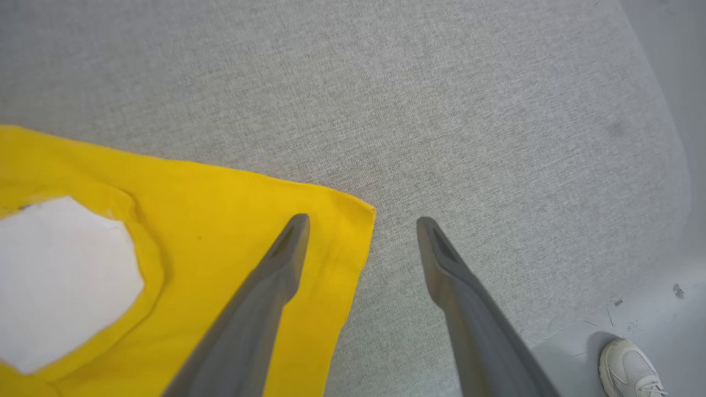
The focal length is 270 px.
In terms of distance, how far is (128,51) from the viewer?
0.412 ft

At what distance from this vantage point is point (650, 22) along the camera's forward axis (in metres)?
0.17

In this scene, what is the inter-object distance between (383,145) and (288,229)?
6.8cm

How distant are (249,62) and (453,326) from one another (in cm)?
14.1

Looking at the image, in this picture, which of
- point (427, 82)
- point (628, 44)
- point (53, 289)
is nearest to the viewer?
point (53, 289)

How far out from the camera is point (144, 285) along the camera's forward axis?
0.361ft

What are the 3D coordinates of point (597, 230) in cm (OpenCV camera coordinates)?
(14.0, 1.9, 15.4)

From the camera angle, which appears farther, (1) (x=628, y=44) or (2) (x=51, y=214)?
(1) (x=628, y=44)

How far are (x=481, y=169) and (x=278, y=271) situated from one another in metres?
0.12

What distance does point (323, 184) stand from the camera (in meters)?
0.13

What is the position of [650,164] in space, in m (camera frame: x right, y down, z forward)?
(0.184, -0.021, 0.162)

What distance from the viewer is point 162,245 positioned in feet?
0.38

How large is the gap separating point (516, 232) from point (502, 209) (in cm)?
1.5

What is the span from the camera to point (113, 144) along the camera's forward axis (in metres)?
0.12

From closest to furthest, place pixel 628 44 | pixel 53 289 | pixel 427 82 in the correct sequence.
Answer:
pixel 53 289 < pixel 427 82 < pixel 628 44

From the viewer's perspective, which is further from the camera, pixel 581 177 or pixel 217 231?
pixel 581 177

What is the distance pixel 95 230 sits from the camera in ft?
0.36

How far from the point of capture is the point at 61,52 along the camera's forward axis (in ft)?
0.40

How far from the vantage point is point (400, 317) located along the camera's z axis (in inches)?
5.39

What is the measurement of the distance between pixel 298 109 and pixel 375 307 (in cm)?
10.5

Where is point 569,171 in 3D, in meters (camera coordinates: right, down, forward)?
(0.123, -0.015, 0.153)

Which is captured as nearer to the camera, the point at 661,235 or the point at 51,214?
the point at 51,214
